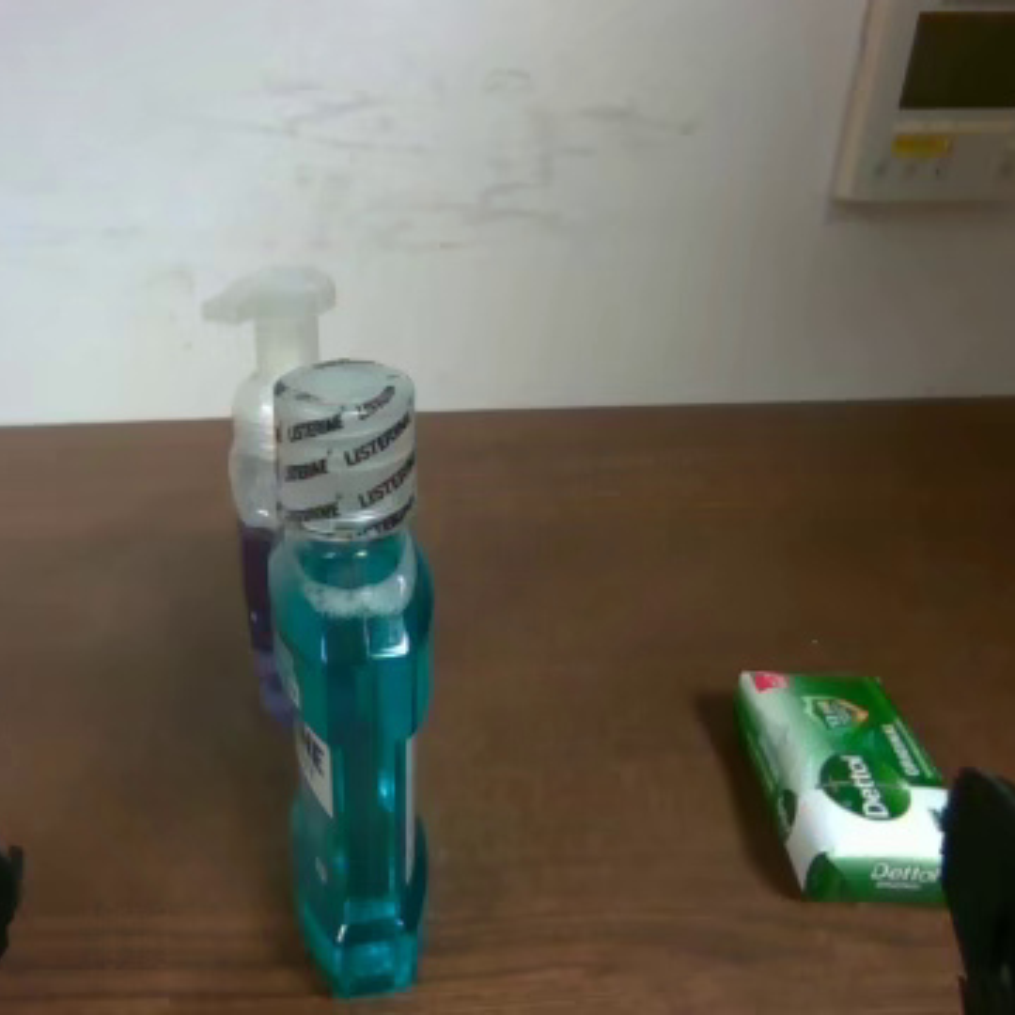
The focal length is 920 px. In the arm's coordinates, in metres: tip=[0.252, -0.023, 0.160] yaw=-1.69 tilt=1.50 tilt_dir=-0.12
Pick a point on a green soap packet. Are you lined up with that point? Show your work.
Green soap packet: pixel (855, 788)
Going straight down, the gripper lands: below the image
Error right in the image ~ 0.135 m
Error up in the image ~ 0.146 m
Image right, in the arm's axes = (cos(yaw), sin(yaw)) = (cos(-1.69), sin(-1.69)) = (-0.119, -0.993)
Image up, in the arm's axes = (-sin(yaw), cos(yaw)) = (0.993, -0.119)
Move = error right * image right + error up * image up = 0.135 * (-0.119, -0.993) + 0.146 * (0.993, -0.119) = (0.129, -0.151) m
Target = tip + move = (0.252, -0.023) + (0.129, -0.151) = (0.381, -0.174) m
Length of the move = sqrt(0.129**2 + (-0.151)**2) = 0.199 m
Lined up (within 0.02 m)? 0.199 >= 0.02, so no
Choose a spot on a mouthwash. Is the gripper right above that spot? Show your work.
Mouthwash: pixel (348, 565)
Going straight down, the gripper lands: below the image
Error right in the image ~ -0.020 m
Error up in the image ~ 0.105 m
Image right, in the arm's axes = (cos(yaw), sin(yaw)) = (cos(-1.69), sin(-1.69)) = (-0.119, -0.993)
Image up, in the arm's axes = (-sin(yaw), cos(yaw)) = (0.993, -0.119)
Move = error right * image right + error up * image up = -0.020 * (-0.119, -0.993) + 0.105 * (0.993, -0.119) = (0.107, 0.007) m
Target = tip + move = (0.252, -0.023) + (0.107, 0.007) = (0.359, -0.016) m
Length of the move = sqrt(0.107**2 + 0.007**2) = 0.107 m
Lined up (within 0.02 m)? 0.107 >= 0.02, so no
